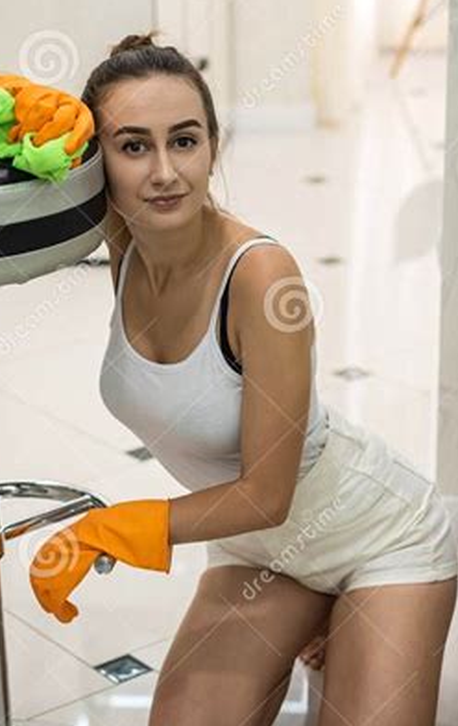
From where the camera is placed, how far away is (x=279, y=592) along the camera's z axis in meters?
2.43

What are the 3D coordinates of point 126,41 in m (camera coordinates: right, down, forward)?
(-0.13, -0.39, 2.18)

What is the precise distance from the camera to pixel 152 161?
6.86 feet

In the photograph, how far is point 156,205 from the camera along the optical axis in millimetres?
2109

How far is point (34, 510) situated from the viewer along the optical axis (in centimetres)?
324

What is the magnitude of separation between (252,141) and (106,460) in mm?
2672

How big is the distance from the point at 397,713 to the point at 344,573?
22 cm

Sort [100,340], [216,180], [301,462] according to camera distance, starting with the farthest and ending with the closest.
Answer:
1. [216,180]
2. [100,340]
3. [301,462]

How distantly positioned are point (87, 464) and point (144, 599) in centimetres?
56

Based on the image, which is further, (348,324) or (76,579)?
(348,324)

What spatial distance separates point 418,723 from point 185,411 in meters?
0.51

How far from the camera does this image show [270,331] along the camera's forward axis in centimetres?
214

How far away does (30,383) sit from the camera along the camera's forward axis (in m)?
3.88

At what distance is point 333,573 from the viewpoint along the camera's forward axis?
7.87 feet

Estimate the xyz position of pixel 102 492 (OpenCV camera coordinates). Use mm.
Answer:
(-237, 242, 3311)

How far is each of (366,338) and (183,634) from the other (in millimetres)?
1746

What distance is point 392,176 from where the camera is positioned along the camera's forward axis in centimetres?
549

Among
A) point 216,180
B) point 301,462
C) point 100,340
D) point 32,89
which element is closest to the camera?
point 32,89

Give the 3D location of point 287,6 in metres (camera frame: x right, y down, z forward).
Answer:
(0.19, -1.18, 5.94)

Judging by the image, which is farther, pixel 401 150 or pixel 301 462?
pixel 401 150

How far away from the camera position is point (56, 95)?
196 cm

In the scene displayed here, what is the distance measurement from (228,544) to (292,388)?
16.4 inches

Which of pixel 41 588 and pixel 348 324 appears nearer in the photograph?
pixel 41 588
